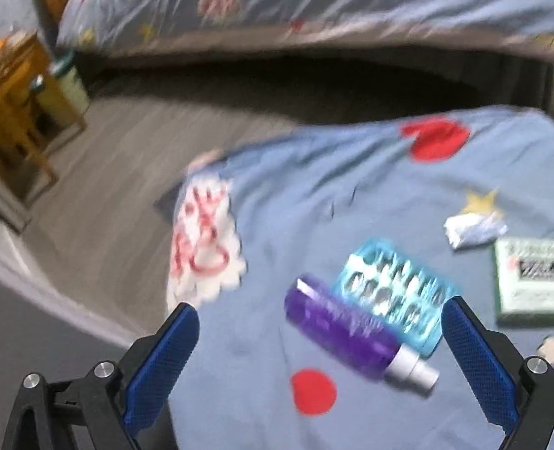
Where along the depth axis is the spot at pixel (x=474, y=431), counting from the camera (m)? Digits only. 0.150
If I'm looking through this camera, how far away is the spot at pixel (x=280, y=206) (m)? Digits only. 0.296
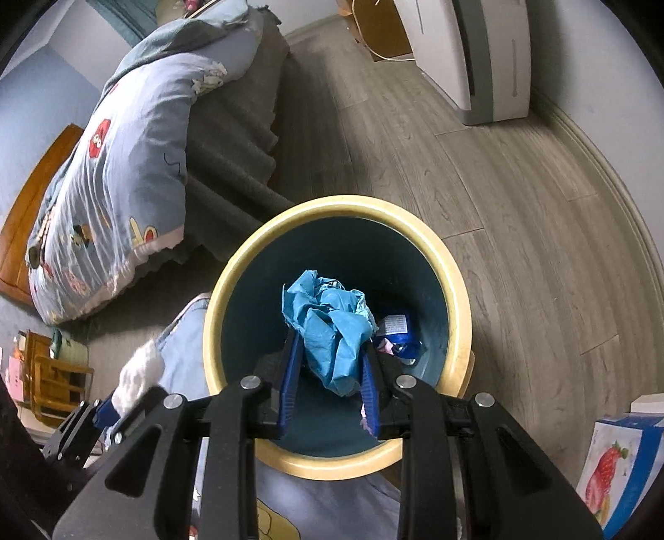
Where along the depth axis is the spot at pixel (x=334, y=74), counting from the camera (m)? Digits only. 0.936
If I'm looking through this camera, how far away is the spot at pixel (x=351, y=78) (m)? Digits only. 0.864
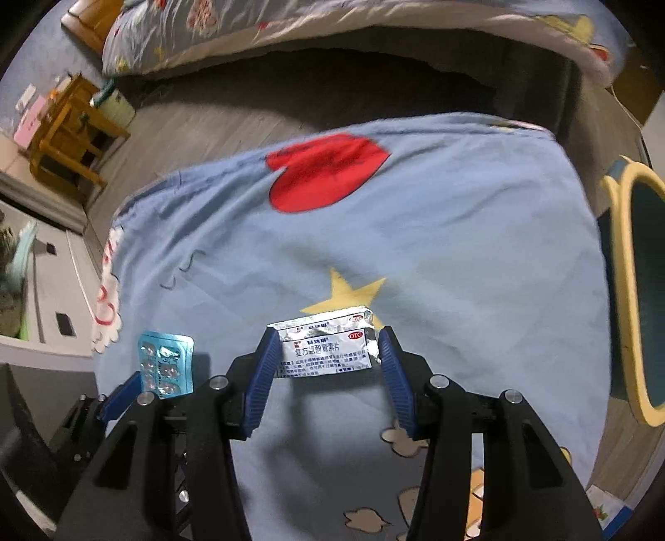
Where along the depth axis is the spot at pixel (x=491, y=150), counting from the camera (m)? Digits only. 0.149
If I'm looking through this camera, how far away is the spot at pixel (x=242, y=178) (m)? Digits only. 0.185
